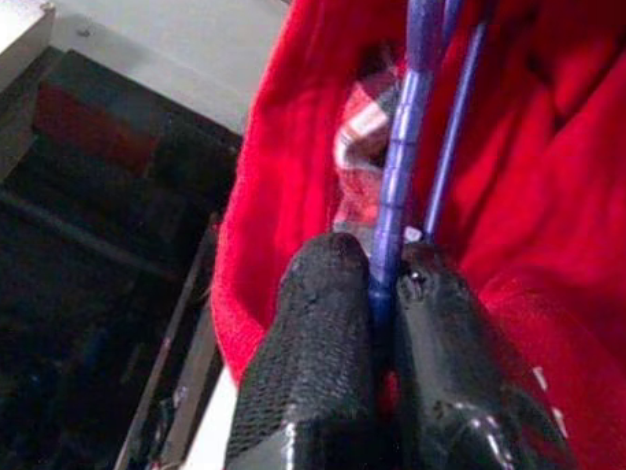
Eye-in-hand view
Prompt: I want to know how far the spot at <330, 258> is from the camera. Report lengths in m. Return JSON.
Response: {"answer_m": 0.079}

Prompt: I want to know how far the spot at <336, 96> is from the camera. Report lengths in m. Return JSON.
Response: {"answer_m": 0.146}

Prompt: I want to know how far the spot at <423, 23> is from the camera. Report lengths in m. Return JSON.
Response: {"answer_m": 0.078}

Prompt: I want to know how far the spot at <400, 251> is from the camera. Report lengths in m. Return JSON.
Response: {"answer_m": 0.081}

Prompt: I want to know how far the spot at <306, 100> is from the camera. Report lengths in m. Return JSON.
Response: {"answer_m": 0.145}

